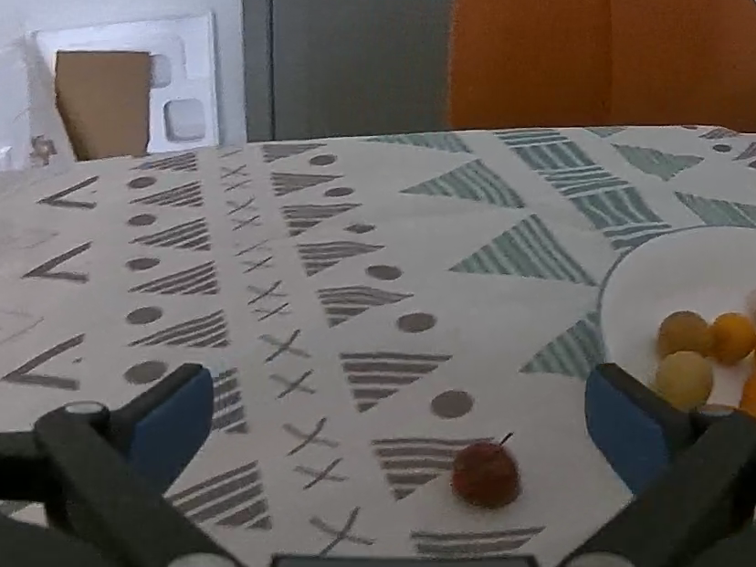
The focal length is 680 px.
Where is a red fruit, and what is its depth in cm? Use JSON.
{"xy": [482, 478], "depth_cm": 23.6}
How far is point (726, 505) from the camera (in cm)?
7.5
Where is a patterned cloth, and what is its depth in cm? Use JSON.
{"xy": [391, 301], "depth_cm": 33.7}
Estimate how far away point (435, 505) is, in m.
0.240
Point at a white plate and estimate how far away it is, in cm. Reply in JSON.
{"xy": [706, 272], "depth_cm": 33.6}
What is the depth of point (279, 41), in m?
1.640
